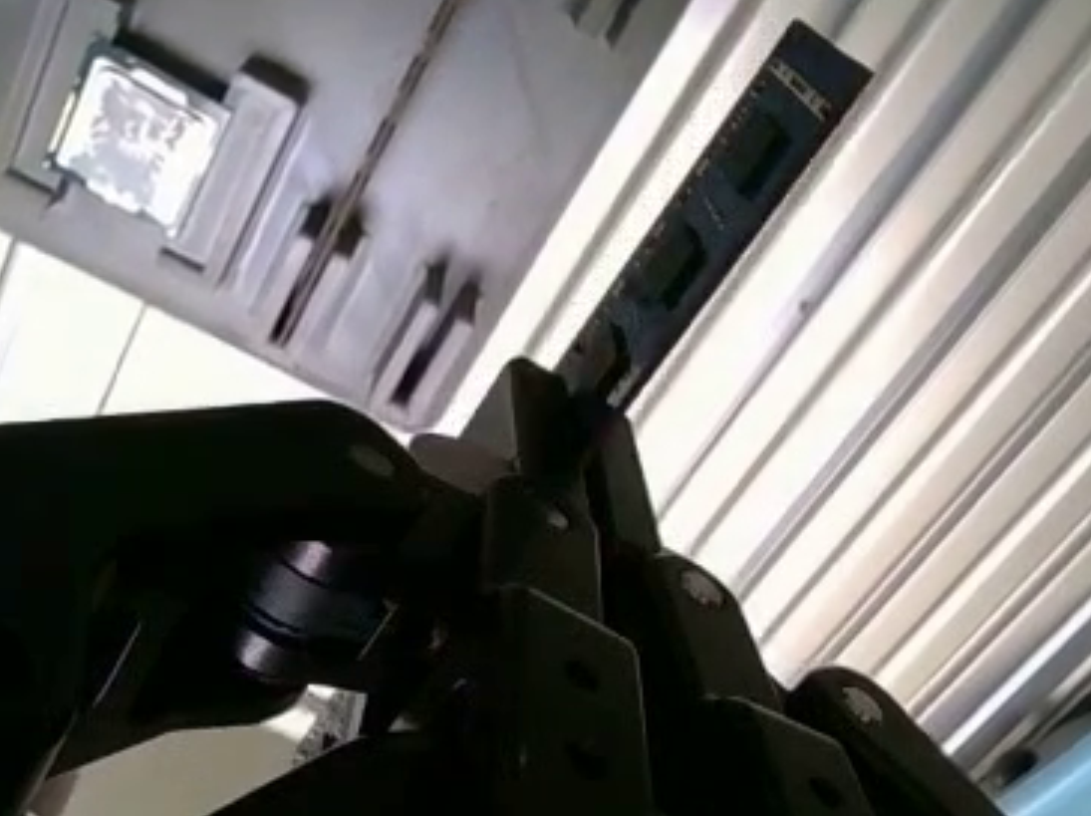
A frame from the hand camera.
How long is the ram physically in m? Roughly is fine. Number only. 0.05
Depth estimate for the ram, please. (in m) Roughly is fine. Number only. 0.13
